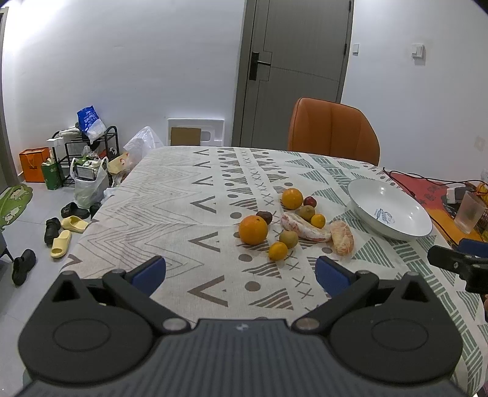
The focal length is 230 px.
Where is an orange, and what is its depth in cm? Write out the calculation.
Position in the image: (252, 229)
Opposite edges: (253, 215), (253, 245)
Apparent size = 245 − 215 = 30 px
Physical size ≈ 4.2 cm
Depth = focal length × physical size / apparent size = 230 × 4.2 / 30 = 32.2 cm
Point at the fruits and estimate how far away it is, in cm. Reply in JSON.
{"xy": [288, 238], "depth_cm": 31.3}
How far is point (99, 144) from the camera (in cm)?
162.1
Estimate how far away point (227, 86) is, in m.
1.619
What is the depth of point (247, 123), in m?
1.794
